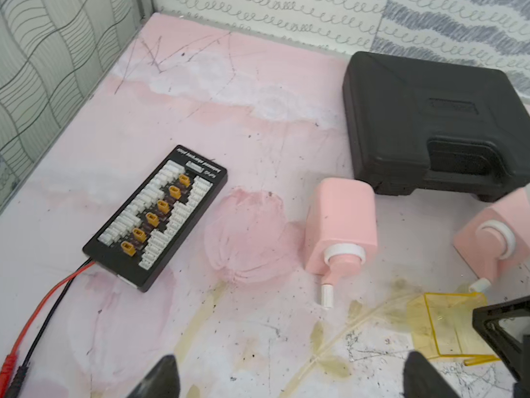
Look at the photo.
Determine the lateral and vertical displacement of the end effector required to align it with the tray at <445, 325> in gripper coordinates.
right by 15.2cm, down by 17.1cm

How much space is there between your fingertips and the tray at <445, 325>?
~28.4cm

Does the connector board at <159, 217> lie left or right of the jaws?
left

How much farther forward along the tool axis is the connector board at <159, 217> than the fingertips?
~21.4cm

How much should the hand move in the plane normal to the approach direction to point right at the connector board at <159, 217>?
left by 13.0cm, down by 8.3cm

